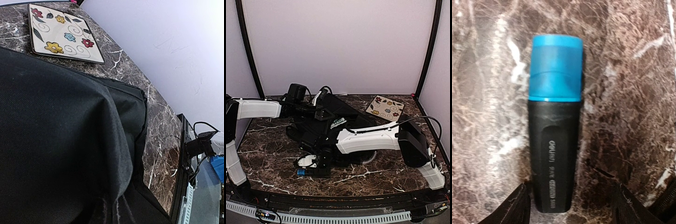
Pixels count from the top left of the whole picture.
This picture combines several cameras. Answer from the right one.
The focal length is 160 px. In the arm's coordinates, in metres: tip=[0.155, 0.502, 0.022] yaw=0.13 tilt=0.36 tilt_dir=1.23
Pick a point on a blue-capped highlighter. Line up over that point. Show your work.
Blue-capped highlighter: pixel (554, 140)
Where the gripper would land: (571, 193)
Error right in the image ≈ -0.010 m
Error up in the image ≈ 0.040 m
Image right, in the arm's axes = (cos(yaw), sin(yaw)) = (cos(0.13), sin(0.13)) = (0.992, 0.130)
Image up, in the arm's axes = (-sin(yaw), cos(yaw)) = (-0.130, 0.992)
Move = error right · image right + error up · image up = -0.010 · (0.992, 0.130) + 0.040 · (-0.130, 0.992) = (-0.015, 0.038) m
Goal = tip + move = (0.155, 0.502) + (-0.015, 0.038) = (0.140, 0.540) m
Length of the move = √((-0.015)² + 0.038²) = 0.041 m
Lined up already (within 0.02 m)? 0.041 ≥ 0.02, so no
